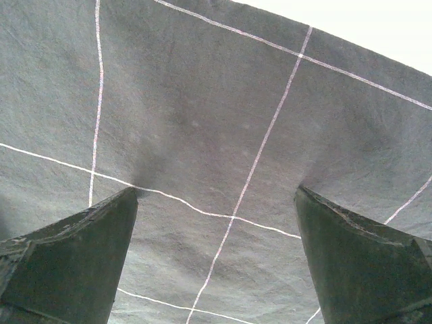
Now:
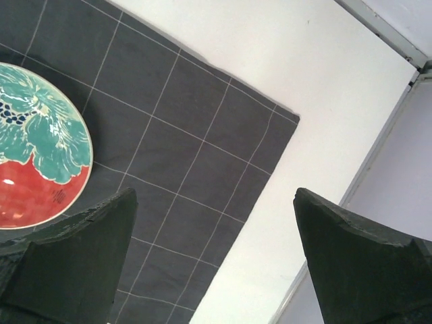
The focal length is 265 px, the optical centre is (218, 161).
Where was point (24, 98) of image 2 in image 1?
out of view
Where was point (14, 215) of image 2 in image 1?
out of view
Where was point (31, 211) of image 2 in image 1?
out of view
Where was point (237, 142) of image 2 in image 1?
hidden
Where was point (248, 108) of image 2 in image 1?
[375, 116]
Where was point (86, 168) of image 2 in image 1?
out of view
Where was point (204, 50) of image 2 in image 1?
out of view
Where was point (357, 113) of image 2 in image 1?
out of view
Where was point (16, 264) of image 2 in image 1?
on the gripper
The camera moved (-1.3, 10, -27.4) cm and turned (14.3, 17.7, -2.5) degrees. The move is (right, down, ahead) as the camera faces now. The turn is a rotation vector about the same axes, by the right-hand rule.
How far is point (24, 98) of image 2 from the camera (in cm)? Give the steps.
Match in image 1: out of view, so can't triangulate
Estimated depth ≈ 33.7 cm
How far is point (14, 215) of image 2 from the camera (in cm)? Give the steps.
Match in image 1: out of view, so can't triangulate
Estimated depth ≈ 36.0 cm
